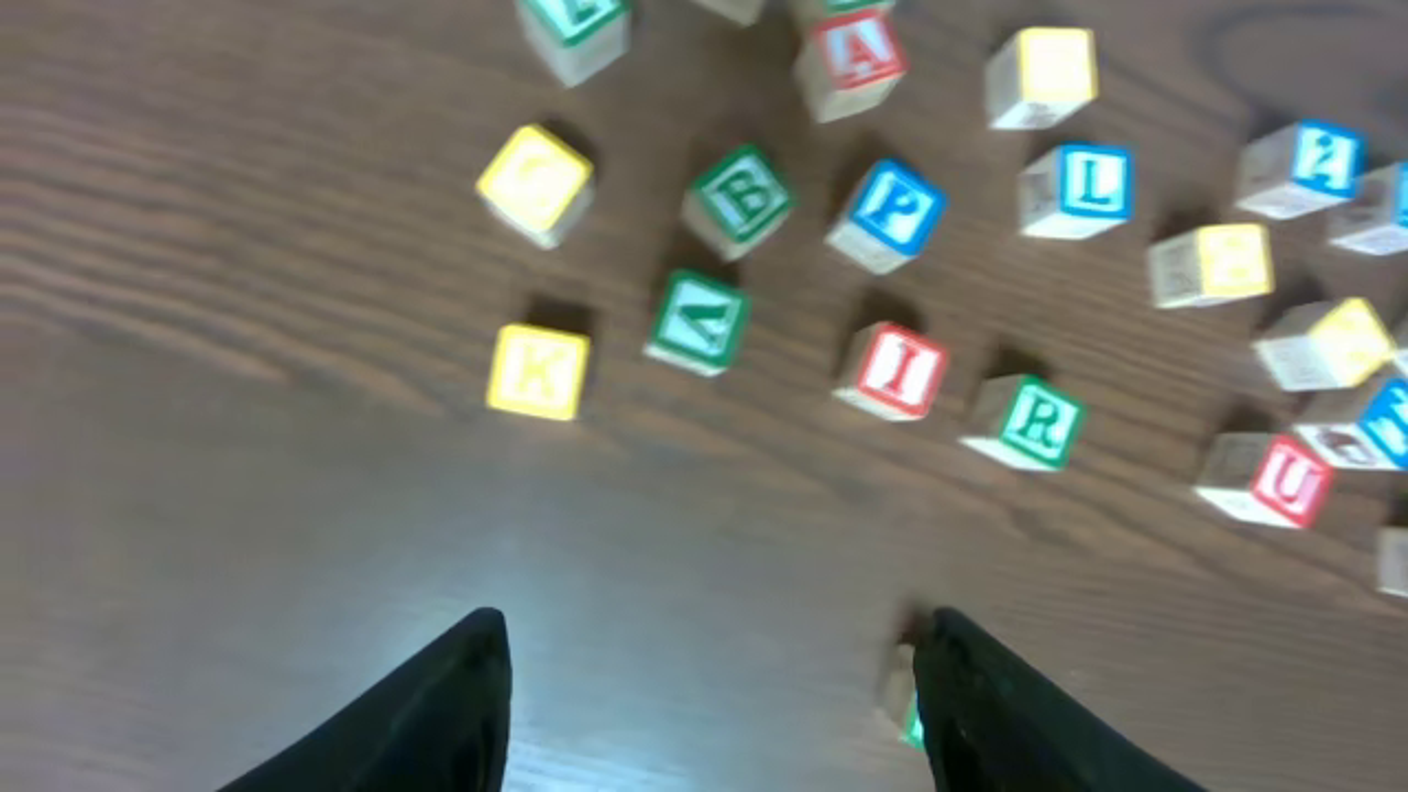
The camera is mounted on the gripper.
In the camera's view, should the gripper head right or left to get from the red-faced cube seen at (896,361) to the yellow cube seen at (540,355)?
a. left b. right
a
Would pulling the yellow cube seen at (540,355) toward the red-faced cube seen at (896,361) mean dragging it to the right in the image?
a. yes b. no
a
Reading the picture upward from its lower edge, which comes last, the yellow cube seen at (540,355) or the green-faced cube seen at (740,199)?
a. the green-faced cube b. the yellow cube
a
